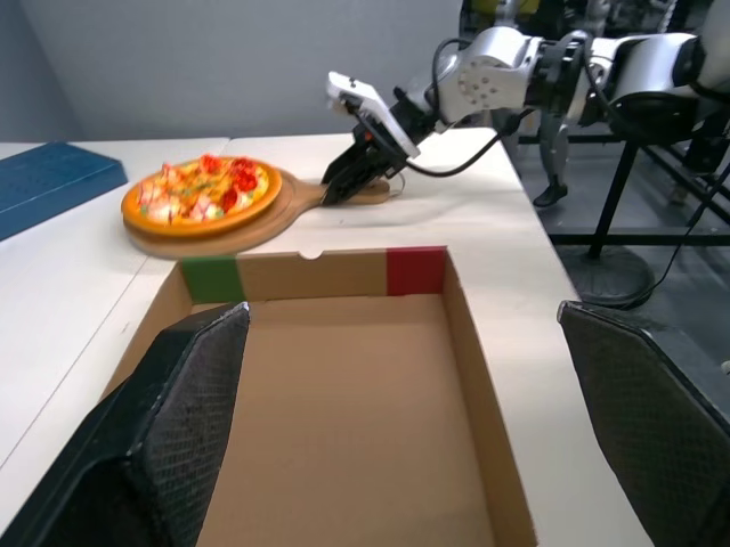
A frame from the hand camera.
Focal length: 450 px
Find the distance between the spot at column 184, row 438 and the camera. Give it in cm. 6.5 cm
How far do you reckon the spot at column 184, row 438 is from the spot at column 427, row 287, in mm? 328 mm
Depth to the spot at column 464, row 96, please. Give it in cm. 42.2 cm
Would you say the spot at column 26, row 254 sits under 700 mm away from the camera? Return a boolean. True
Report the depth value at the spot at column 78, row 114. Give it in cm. 77.4 cm
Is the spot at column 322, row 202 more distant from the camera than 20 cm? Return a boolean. True
